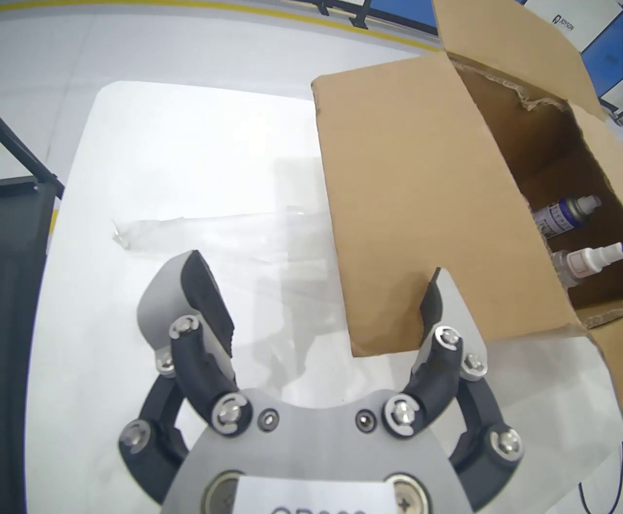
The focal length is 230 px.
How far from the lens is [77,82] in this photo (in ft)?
3.173

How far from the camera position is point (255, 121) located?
319 millimetres

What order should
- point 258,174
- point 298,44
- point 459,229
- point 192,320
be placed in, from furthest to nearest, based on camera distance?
point 298,44, point 258,174, point 459,229, point 192,320

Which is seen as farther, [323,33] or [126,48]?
[323,33]

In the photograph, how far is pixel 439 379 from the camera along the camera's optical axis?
0.225 feet

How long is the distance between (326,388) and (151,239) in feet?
0.747

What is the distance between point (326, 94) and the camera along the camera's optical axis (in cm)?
18.5

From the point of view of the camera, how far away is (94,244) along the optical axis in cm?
21.4

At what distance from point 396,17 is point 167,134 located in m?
2.468

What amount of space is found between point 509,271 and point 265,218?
22.6 centimetres

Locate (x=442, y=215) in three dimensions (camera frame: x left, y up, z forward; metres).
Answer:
(-0.074, 0.024, 0.134)

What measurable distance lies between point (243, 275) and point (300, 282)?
0.060 meters

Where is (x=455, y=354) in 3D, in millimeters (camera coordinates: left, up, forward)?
(-47, -33, 76)

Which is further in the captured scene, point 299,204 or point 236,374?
point 299,204

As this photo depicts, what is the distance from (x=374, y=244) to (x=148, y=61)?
1.666 meters

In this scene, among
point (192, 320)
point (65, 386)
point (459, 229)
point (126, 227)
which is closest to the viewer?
point (192, 320)

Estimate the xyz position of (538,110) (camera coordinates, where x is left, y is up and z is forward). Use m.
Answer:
(-0.261, 0.173, 0.247)

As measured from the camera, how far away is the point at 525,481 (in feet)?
0.758

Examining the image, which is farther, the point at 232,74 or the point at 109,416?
the point at 232,74

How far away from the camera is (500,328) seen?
0.111 m

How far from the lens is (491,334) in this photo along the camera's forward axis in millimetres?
111

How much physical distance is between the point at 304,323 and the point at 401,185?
0.519 ft

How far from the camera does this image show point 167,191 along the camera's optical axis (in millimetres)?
252
